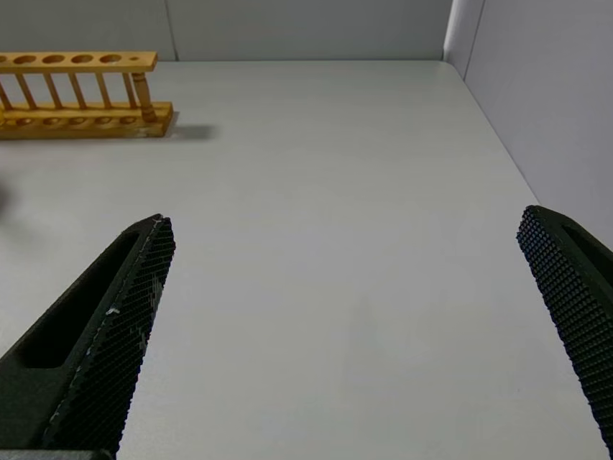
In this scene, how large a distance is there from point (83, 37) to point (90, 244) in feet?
1.537

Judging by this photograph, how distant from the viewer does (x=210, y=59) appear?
76.9cm

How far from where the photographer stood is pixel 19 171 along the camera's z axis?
50.9 cm

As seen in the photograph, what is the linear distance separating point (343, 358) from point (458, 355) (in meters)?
0.085

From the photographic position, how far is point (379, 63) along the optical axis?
0.789 metres

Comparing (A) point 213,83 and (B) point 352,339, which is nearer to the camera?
(B) point 352,339

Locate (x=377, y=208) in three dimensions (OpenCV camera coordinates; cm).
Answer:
(7.2, -2.1, 47.5)

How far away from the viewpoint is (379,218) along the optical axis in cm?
46.2

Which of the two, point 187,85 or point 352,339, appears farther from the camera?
point 187,85

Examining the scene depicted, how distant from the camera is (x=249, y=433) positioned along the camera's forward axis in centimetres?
28.3

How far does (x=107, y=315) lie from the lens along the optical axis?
85 millimetres

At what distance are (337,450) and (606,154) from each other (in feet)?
1.094

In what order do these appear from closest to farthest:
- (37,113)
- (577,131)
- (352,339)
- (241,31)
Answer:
(352,339) → (577,131) → (37,113) → (241,31)

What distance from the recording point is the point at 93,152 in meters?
0.547

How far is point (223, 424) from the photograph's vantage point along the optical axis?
28.5 centimetres

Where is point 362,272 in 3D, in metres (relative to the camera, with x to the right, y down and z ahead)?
(0.048, 0.036, 0.402)

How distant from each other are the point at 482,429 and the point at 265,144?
393mm
